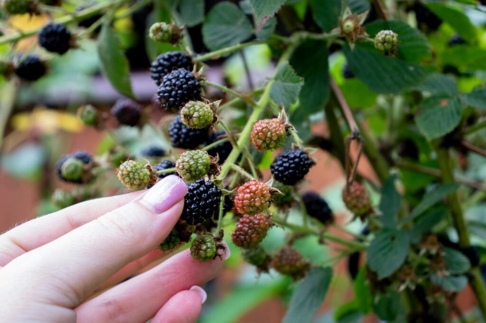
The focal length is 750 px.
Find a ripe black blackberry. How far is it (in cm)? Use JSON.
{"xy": [201, 202], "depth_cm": 30.2}
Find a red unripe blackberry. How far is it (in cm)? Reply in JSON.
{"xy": [290, 263], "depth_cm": 39.4}
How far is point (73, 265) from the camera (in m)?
0.315
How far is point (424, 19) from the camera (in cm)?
45.8
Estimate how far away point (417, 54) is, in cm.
39.1
